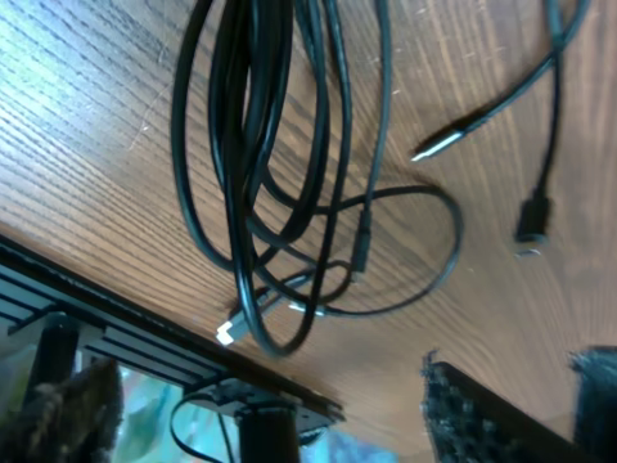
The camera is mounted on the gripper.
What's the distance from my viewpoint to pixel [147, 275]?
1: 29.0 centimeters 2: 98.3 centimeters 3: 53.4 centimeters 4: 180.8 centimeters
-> 1
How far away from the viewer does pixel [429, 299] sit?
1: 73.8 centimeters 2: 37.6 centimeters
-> 2
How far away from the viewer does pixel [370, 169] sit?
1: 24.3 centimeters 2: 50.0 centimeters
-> 1
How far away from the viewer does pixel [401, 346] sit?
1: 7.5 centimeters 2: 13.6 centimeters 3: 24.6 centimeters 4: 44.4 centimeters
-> 4
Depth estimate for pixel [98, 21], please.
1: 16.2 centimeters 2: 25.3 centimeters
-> 1
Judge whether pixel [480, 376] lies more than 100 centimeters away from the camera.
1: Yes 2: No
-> 2
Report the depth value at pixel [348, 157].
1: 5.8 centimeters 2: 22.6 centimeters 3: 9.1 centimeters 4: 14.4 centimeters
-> 2
